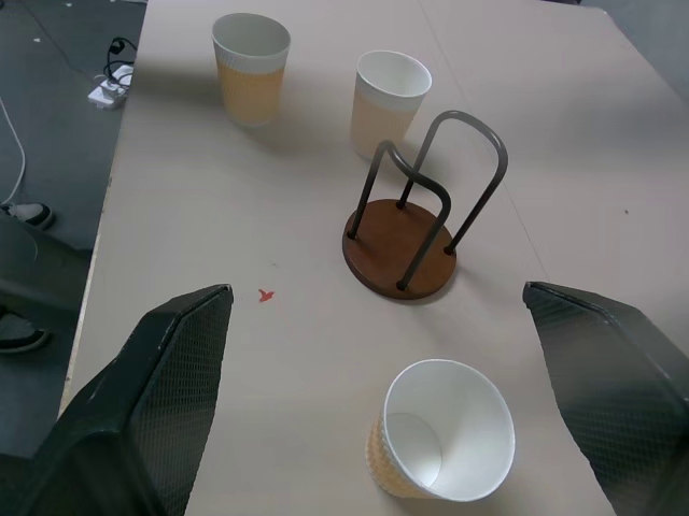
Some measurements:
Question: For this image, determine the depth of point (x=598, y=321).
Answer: 76 millimetres

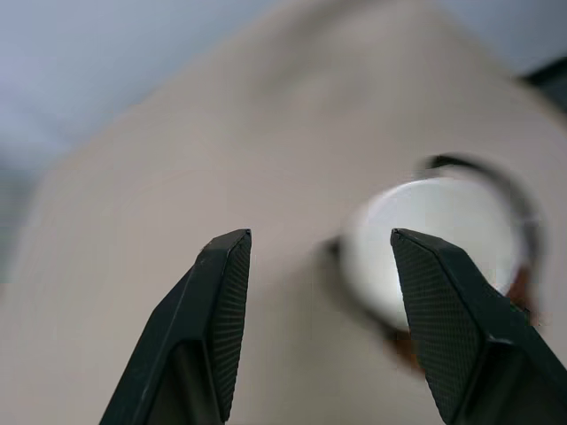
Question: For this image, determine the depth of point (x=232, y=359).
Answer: 75 millimetres

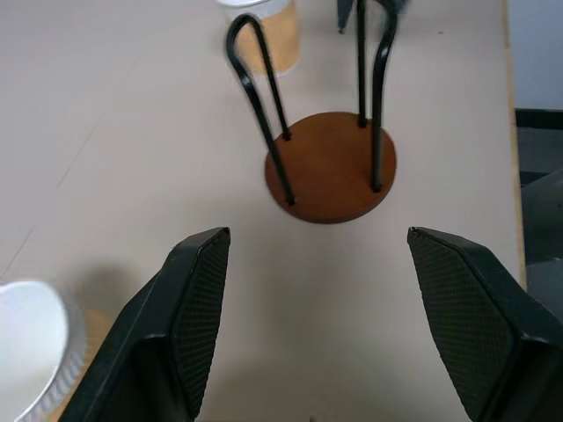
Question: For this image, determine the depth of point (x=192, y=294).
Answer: 68 millimetres

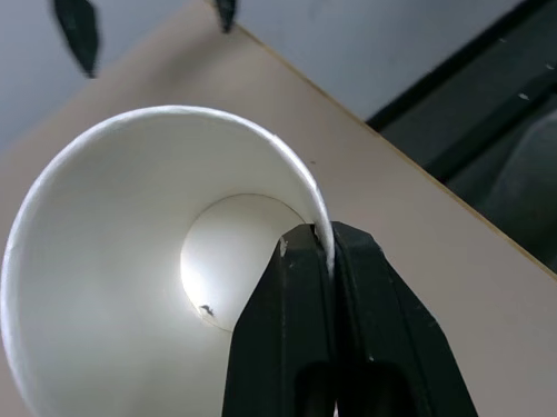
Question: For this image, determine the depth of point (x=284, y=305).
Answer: 65 millimetres

